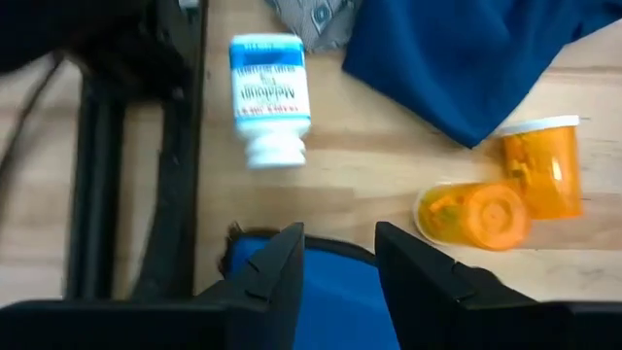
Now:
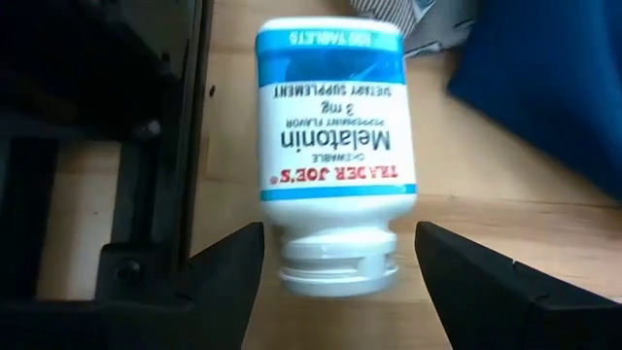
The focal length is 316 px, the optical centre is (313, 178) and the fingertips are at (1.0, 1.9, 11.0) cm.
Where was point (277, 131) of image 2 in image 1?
[239, 90]
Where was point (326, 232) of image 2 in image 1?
[265, 137]
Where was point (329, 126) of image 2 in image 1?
[264, 87]
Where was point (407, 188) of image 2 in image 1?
[304, 117]
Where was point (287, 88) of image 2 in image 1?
[243, 69]
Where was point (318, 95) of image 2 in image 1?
[258, 73]
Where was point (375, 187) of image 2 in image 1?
[287, 115]
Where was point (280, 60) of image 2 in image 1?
[240, 56]
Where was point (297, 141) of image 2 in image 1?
[249, 95]
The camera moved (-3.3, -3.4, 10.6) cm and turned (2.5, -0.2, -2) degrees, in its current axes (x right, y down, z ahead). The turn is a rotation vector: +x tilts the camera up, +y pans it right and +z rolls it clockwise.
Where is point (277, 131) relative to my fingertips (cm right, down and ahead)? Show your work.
In image 1: (239, 90)
Lens distortion: small, but the point shifts too little to triangulate reliably
Depth ≈ 9.1 cm
Right of the camera = (x - centre x) × depth / focal length = (277 - 313) × 9.1 / 316 = -1.0 cm
Down from the camera = (y - centre y) × depth / focal length = (131 - 178) × 9.1 / 316 = -1.4 cm
From the fingertips = (right, down, depth) - fingertips = (-1.0, -1.4, 9.1) - (1.0, 1.9, 11.0) = (-2.0, -3.3, -1.9) cm
Between the fingers? no
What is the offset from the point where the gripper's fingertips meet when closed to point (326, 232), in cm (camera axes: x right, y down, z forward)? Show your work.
In image 1: (265, 137)
Lens distortion: small
Corrected for the turn = (265, 137) rotated by (-2.5, 0.2, 2) degrees = (268, 149)
Disparity in y = 149 - 232 = -83 px
Pixels from centre = 149 - 178 = -29 px
Depth = (focal length × move down - pixels from centre × move ahead) / disparity = (316 × (-3.4) - (-29) × 10.6) / (-83) = (-1074.4 - (-307.4)) / (-83) = -767 / (-83) = 9.2 cm
Right of the camera = (x - centre x) × depth / focal length = (326 - 313) × 9.2 / 316 = 0.4 cm
Down from the camera = (y - centre y) × depth / focal length = (232 - 178) × 9.2 / 316 = 1.6 cm
From the fingertips = (right, down, depth) - fingertips = (0.4, 1.6, 9.2) - (1.0, 1.9, 11.0) = (-0.6, -0.3, -1.8) cm
Between the fingers? yes
